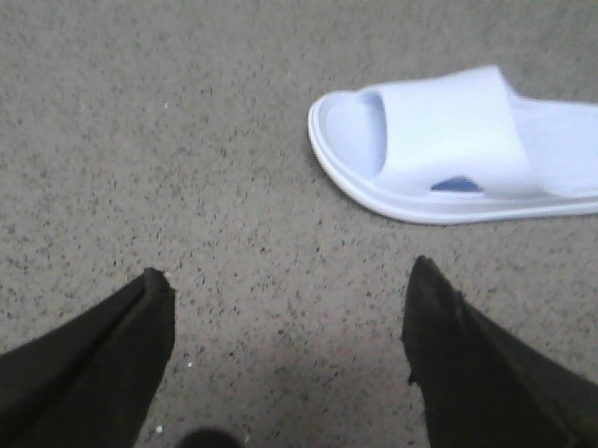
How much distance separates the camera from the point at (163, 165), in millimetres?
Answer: Around 308 mm.
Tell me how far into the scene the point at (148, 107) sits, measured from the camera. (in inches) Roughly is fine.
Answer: Around 13 in.
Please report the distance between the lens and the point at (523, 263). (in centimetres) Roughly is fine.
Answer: Around 28 cm.
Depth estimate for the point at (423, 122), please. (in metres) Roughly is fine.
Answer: Around 0.28 m.
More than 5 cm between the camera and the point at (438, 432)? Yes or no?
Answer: Yes.
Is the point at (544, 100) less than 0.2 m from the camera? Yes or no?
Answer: No.
